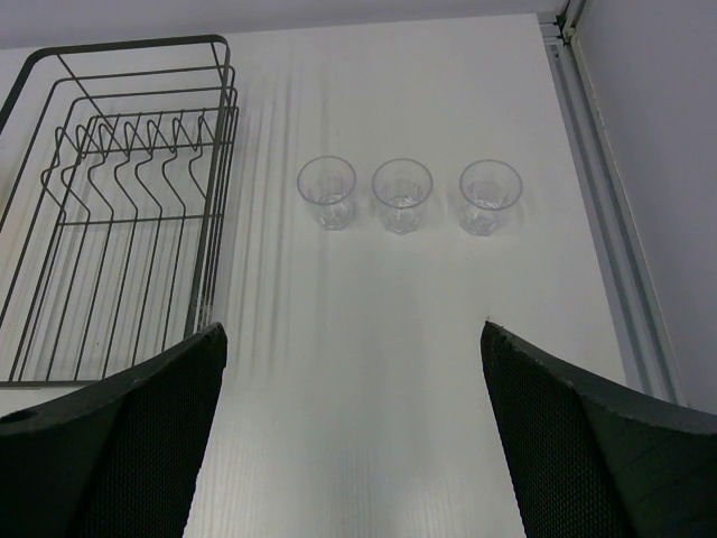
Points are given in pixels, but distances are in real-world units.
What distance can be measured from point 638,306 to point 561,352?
0.111 m

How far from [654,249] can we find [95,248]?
654 millimetres

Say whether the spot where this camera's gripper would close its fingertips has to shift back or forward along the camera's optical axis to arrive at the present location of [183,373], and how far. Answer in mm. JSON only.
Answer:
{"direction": "back", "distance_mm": 37}

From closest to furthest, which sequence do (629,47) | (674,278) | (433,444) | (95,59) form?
(433,444), (674,278), (629,47), (95,59)

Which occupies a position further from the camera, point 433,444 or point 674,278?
point 674,278

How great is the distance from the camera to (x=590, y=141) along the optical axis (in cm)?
56.6

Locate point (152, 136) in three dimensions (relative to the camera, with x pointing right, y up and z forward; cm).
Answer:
(-27.8, 18.3, 59.4)

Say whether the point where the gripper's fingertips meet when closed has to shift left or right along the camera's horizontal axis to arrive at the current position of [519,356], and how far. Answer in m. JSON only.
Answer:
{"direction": "right", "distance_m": 0.044}

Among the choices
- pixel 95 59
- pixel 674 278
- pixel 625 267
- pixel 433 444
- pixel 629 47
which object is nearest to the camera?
pixel 433 444

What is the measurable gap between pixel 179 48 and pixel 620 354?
72.6 centimetres

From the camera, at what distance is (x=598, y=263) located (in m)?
0.481

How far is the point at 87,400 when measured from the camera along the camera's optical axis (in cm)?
8.3

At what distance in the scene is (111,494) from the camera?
7.9 cm

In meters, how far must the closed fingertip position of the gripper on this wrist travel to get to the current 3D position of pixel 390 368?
0.313

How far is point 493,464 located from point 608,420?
0.380 metres

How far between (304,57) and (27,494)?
0.677 meters

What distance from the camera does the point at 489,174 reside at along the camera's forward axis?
49.7 cm

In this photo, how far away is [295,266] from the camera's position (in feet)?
1.654

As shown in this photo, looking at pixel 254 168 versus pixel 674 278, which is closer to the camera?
pixel 674 278

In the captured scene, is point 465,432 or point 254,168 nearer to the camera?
point 465,432

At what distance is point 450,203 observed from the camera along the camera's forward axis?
52.3 cm

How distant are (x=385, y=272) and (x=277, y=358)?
0.150m

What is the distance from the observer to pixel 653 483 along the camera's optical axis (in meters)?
0.062

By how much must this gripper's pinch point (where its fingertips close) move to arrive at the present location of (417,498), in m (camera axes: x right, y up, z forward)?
(0.058, -0.189, 0.251)

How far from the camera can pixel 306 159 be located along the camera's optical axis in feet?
1.851

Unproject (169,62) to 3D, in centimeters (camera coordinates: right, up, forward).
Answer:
(-28.3, 31.6, 65.9)

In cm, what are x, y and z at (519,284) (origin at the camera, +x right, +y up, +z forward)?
(17.8, -1.5, 47.6)
